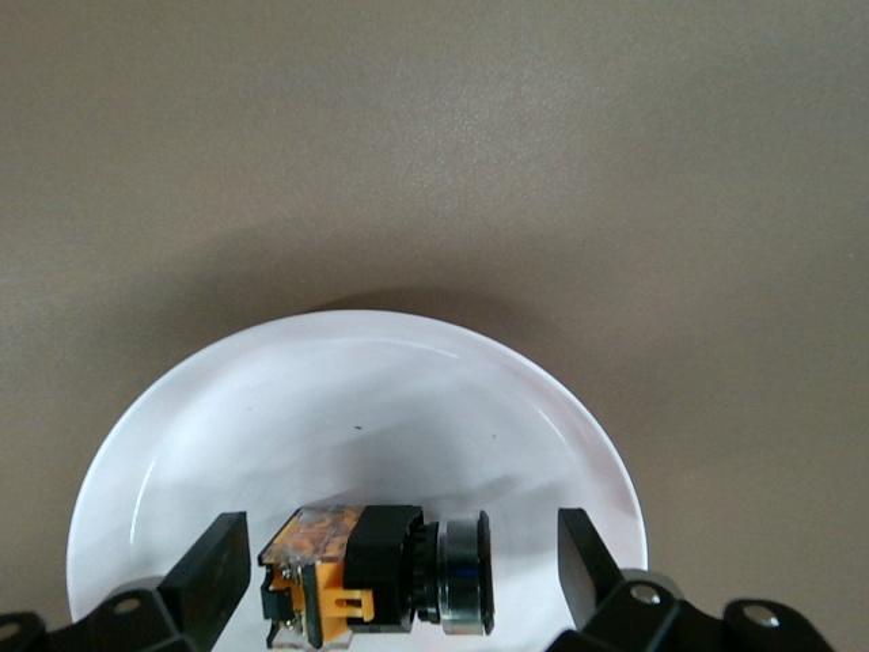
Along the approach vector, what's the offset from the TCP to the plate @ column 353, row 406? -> around 15 millimetres
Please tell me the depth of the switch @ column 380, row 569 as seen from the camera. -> around 150 millimetres
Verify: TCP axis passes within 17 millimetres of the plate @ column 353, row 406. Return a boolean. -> false
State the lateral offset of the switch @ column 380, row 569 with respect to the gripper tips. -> 6 millimetres left
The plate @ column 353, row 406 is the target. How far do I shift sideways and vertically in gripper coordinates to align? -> 17 millimetres left; 32 millimetres up
